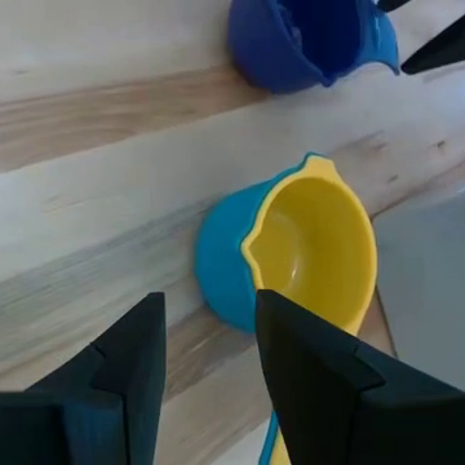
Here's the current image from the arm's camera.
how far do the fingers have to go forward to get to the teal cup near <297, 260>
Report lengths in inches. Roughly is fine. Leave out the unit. 5
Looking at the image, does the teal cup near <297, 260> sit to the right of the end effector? yes
